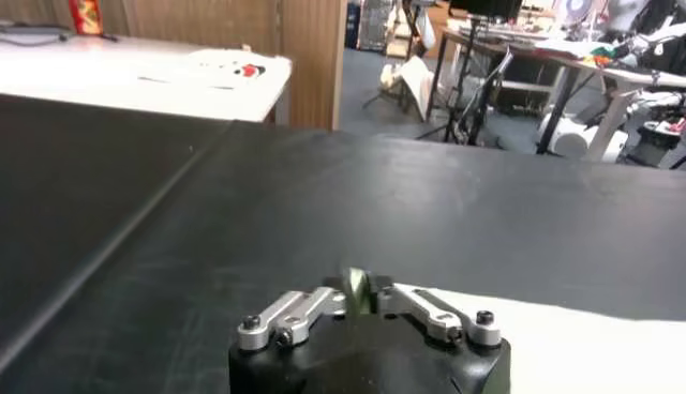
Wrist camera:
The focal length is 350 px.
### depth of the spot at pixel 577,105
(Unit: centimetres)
Approximately 319.5 cm.

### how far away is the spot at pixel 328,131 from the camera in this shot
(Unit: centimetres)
Approximately 53.9 cm.

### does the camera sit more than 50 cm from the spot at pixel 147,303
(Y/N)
N.

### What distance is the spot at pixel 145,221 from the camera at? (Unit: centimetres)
Approximately 31.6 cm.

